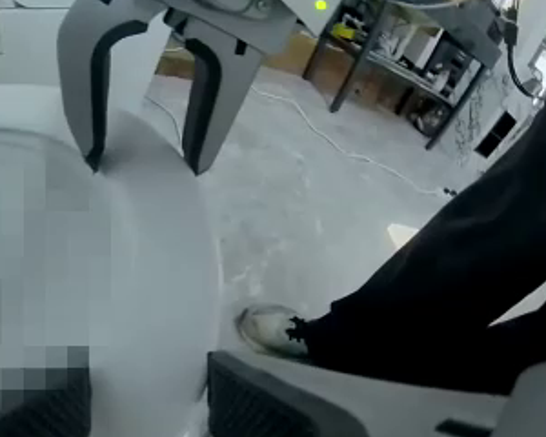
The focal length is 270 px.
[request] What's the z-distance of the spot at (319, 246) from the camera, in centimetres? Answer in a sentence.
[reply] That's 89.1 cm.
[request] Any idea how far the spot at (188, 62) is from the spot at (319, 246), in centimetres? Answer in a sentence.
[reply] I'd say 107.7 cm.
[request] Could you estimate how far the spot at (188, 62) is from the camera, in centimetres? Tell me briefly.
[reply] Roughly 124.8 cm from the viewpoint.
[request] depth of the spot at (228, 170)
I need it in centimetres. Tell me briefly.
[reply] Close to 91.5 cm.
[request] distance the spot at (239, 157) and the spot at (24, 33)
I need it in centimetres. Tell me briefly.
[reply] Roughly 76.6 cm.
